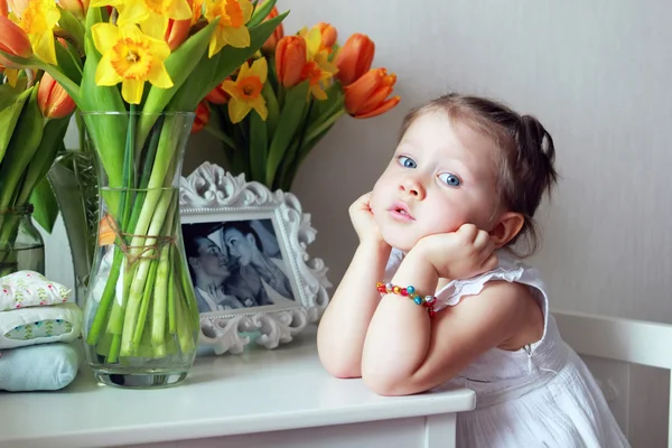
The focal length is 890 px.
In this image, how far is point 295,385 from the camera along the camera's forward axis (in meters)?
0.91

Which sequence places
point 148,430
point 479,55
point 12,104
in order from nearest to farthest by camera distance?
point 148,430 → point 12,104 → point 479,55

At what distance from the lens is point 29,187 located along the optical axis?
101cm

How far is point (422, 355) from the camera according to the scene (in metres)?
0.89

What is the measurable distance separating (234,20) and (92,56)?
14 cm

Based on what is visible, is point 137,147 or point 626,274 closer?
point 137,147

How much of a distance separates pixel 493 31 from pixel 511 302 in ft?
2.03

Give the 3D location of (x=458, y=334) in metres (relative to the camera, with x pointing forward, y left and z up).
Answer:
(0.93, -0.13, -0.11)

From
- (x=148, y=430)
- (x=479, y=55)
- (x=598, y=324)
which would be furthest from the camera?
(x=479, y=55)

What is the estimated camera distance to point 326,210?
1.37 m

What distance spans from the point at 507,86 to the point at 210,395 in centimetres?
82

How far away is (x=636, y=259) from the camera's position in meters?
1.57

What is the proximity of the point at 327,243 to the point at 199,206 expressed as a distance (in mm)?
336

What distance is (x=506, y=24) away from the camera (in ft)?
4.72

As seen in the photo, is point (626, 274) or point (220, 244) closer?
point (220, 244)

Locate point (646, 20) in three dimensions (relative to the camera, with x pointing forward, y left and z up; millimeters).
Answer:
(1527, -534, 349)

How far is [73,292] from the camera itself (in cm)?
124

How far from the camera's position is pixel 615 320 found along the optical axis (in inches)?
46.0

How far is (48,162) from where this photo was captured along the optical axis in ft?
3.35

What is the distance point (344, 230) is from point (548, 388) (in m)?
0.47

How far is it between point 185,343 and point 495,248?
1.24 ft

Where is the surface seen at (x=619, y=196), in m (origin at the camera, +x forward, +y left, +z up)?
(1.54, -0.49, 0.05)

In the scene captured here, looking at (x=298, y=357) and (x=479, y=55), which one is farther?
(x=479, y=55)
